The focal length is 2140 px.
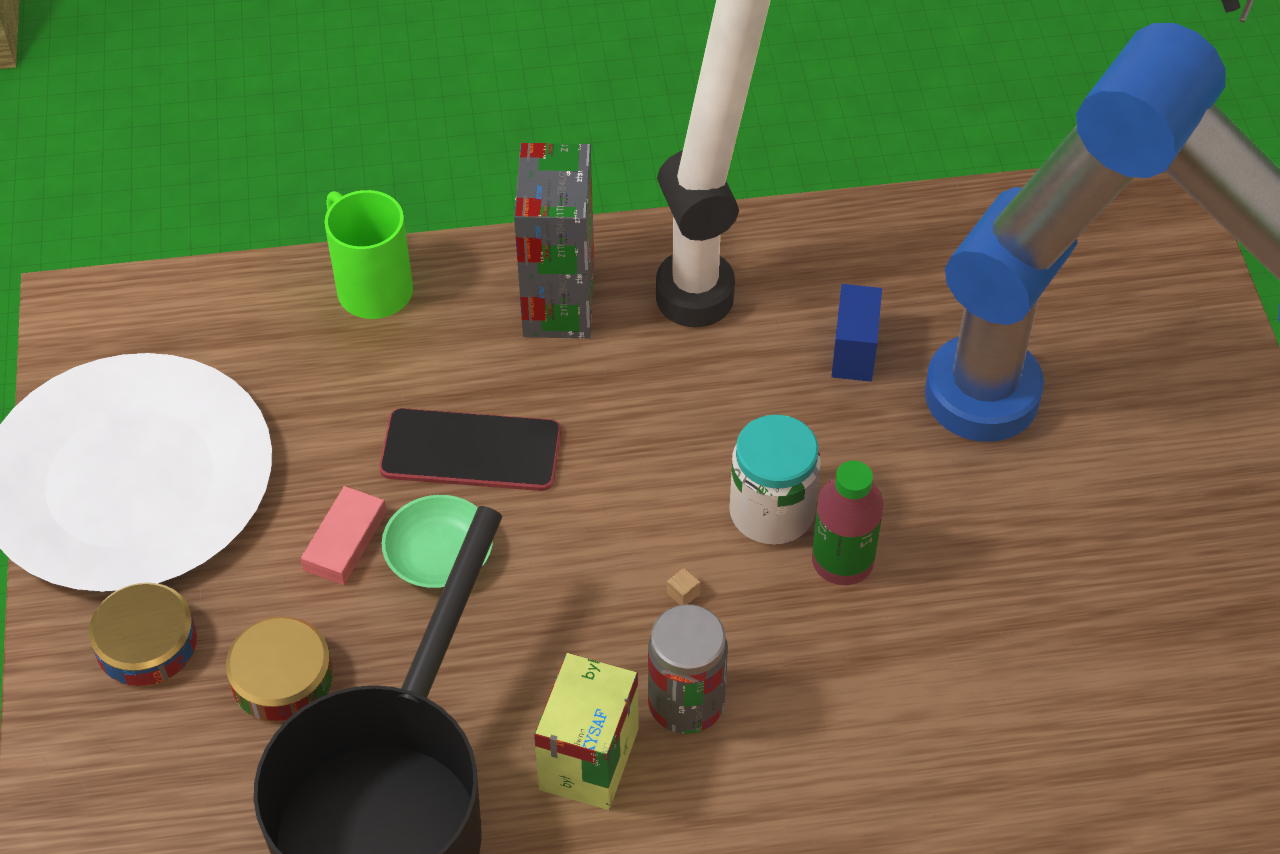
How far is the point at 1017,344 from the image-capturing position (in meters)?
1.855

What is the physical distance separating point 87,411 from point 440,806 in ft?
1.712

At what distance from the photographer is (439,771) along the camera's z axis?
1.733 meters

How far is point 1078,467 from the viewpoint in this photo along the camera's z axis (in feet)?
6.284

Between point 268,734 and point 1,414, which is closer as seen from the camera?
point 268,734

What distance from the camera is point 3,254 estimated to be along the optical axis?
2884 millimetres

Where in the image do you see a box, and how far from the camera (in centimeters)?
(343, 535), 184.9 centimeters

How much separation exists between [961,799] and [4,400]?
1.515 m

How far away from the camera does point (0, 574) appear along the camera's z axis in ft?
8.469

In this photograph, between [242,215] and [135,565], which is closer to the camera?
[135,565]

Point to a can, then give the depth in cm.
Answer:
(143, 634), 177.4 cm

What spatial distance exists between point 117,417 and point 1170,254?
3.305ft

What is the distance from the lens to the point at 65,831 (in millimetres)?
1707

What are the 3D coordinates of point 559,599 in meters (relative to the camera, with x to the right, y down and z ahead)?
(-0.069, 0.148, 1.835)

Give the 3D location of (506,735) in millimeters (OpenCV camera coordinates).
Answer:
(-110, 254, 1757)

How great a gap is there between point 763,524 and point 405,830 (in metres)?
0.401

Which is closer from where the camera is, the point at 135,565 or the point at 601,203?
the point at 135,565

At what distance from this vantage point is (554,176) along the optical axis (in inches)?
74.69

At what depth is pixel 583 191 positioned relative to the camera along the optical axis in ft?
6.189
